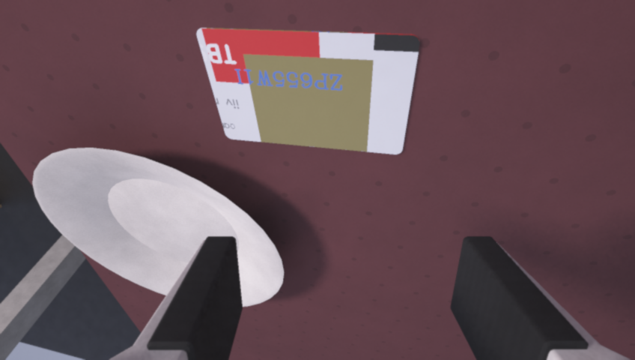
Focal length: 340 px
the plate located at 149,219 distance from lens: 23 centimeters
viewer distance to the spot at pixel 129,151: 19 centimeters
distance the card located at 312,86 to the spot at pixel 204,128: 6 centimeters
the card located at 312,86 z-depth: 14 centimeters
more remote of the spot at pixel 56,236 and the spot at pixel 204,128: the spot at pixel 56,236
